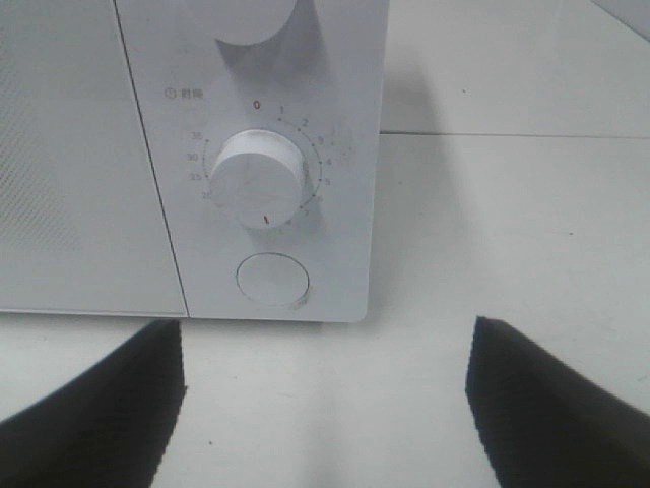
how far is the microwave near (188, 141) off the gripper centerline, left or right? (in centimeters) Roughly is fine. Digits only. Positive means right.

-5

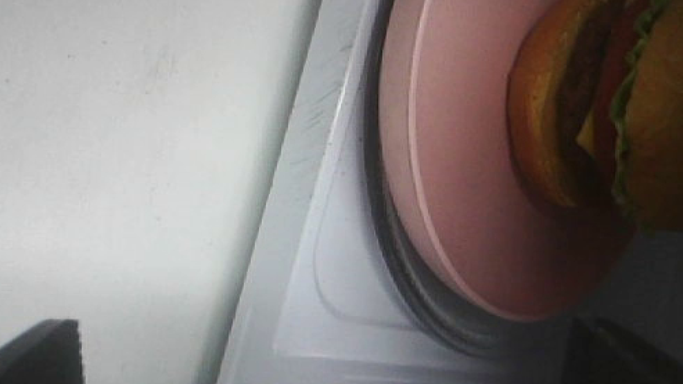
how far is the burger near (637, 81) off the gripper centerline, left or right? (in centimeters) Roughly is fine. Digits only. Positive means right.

+13

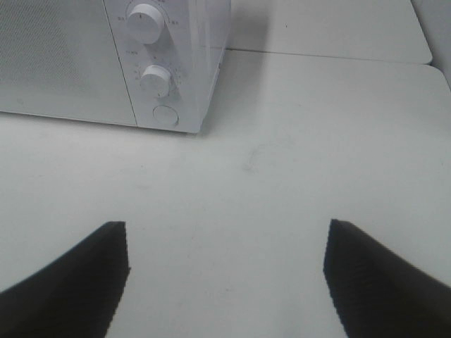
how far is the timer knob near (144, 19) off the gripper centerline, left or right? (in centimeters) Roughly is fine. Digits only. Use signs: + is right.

-8

